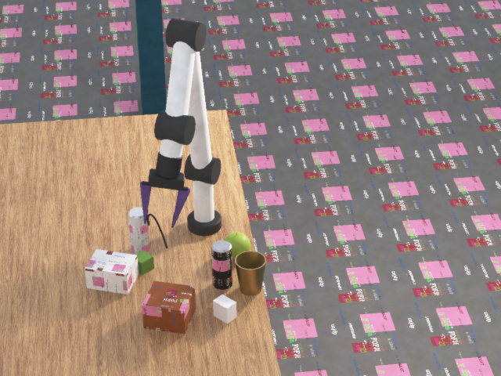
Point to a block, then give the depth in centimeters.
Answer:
(145, 262), 342.0 centimeters

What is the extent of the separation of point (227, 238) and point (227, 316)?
0.292 m

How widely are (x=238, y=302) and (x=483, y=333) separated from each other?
153.7cm

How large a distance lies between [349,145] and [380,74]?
689mm

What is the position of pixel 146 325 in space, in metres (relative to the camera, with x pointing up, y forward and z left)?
(-0.351, 3.238, 0.265)

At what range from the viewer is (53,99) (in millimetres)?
6032

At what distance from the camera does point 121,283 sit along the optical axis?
3.348m

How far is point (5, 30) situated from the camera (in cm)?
665.8

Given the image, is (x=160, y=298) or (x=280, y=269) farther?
(x=280, y=269)

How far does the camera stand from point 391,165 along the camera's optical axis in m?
5.524

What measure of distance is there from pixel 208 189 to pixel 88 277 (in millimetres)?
422

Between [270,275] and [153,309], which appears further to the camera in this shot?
[270,275]

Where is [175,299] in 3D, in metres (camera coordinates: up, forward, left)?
(-0.284, 3.223, 0.190)

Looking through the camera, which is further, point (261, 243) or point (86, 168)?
point (261, 243)

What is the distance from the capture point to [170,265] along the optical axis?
347.1 centimetres

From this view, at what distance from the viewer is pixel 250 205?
5273 mm

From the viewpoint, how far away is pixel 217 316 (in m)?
3.275

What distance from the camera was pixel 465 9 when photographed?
22.400 ft
